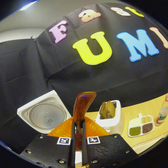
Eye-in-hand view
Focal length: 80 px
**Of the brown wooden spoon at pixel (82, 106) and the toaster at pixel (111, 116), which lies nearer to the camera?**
Going with the brown wooden spoon.

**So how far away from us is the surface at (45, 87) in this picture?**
Depth: 84.0 centimetres.

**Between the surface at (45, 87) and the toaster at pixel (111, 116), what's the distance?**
It comes to 82.2 centimetres.

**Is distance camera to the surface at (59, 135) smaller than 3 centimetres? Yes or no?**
No

